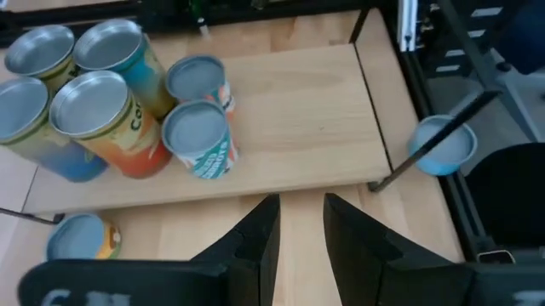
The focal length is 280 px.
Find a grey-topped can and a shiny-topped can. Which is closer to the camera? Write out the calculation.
Grey-topped can: pixel (197, 136), depth ≈ 26.5 cm
Shiny-topped can: pixel (99, 115), depth ≈ 23.0 cm
Depths: 23.0 < 26.5
Closer: shiny-topped can
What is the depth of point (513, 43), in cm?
84.2
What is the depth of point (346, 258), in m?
0.080
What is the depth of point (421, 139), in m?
0.318
